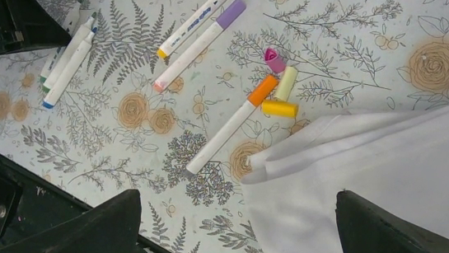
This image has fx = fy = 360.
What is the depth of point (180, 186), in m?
0.35
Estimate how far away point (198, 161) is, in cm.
33.4
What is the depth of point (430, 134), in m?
0.25
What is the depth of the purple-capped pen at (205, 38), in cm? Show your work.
True size ≈ 12.1 cm
Opposite edges: (155, 89), (242, 2)
Size in pixels = sqrt((242 - 155)^2 + (89 - 2)^2) = 123 px
Depth = focal length * true size / size in pixels = 360 * 12.1 / 123 = 35.4 cm
